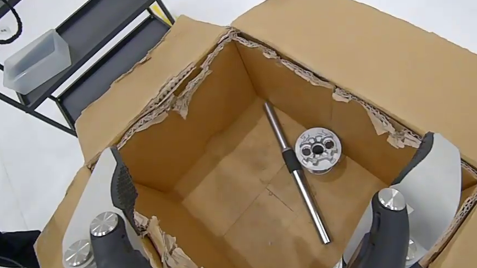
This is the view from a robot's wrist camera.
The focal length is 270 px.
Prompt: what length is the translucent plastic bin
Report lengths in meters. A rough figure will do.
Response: 0.30 m end to end.

